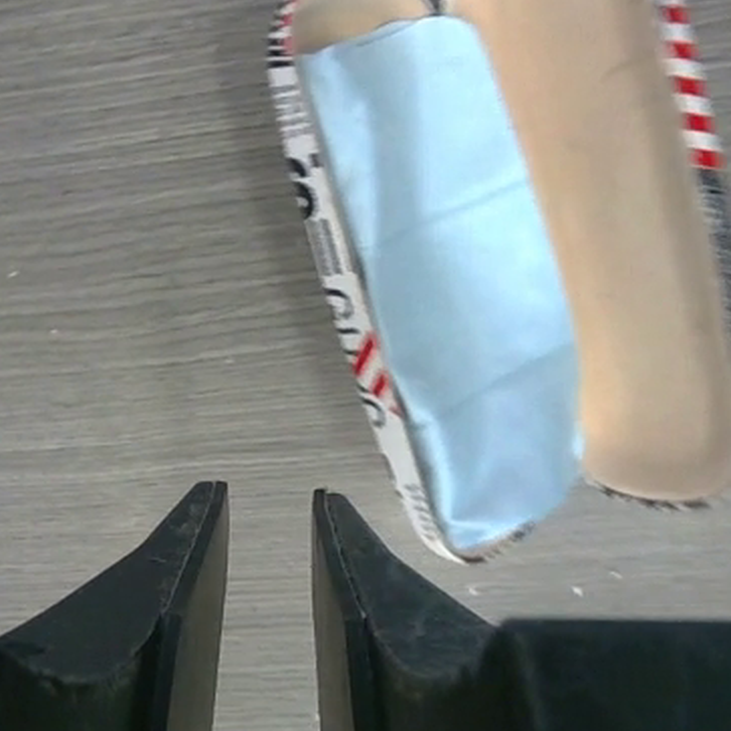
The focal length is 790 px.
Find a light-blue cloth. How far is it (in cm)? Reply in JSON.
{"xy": [458, 264], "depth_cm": 22.0}
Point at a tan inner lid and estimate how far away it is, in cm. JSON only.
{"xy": [554, 3], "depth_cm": 19.0}
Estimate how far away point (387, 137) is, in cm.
20.0
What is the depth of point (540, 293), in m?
0.22
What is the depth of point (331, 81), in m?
0.18
